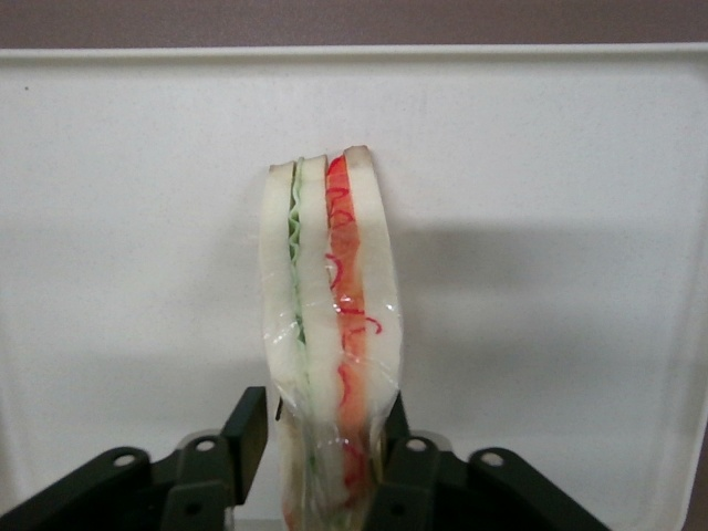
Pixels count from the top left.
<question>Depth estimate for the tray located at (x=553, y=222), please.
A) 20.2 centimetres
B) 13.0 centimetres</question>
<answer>A</answer>
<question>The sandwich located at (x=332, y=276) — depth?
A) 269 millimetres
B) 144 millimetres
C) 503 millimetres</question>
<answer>B</answer>
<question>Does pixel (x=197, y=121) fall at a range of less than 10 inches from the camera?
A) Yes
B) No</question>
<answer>A</answer>
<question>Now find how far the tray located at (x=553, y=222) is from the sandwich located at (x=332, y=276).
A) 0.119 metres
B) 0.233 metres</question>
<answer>A</answer>
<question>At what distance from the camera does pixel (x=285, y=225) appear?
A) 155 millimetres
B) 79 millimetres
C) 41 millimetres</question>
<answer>A</answer>
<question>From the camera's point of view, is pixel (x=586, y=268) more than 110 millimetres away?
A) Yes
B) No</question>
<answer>A</answer>
